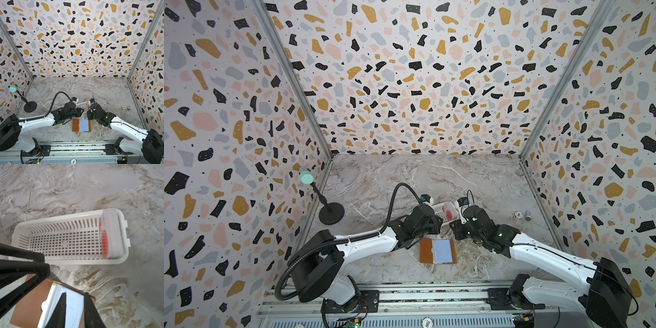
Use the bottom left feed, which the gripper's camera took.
How far is it from the fingertips to the white basket near 59,218?
approximately 17 cm
